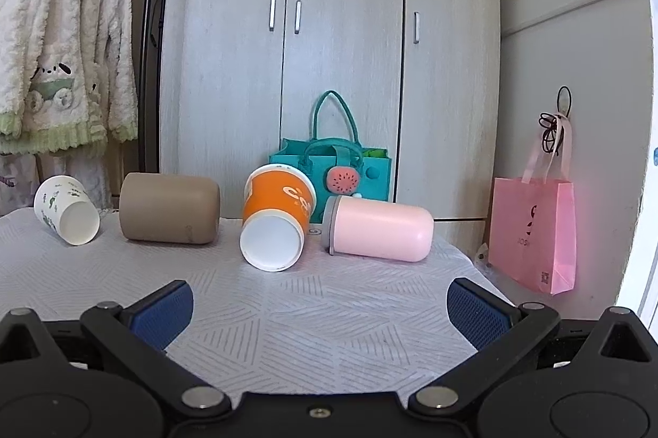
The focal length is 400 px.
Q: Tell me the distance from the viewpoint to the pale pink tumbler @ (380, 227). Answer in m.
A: 0.404 m.
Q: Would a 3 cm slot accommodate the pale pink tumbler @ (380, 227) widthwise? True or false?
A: False.
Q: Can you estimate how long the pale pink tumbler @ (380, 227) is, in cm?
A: 11.5 cm.
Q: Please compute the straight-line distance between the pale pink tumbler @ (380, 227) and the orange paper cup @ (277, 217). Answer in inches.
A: 4.4 in.
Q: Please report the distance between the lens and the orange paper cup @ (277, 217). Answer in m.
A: 0.357 m.
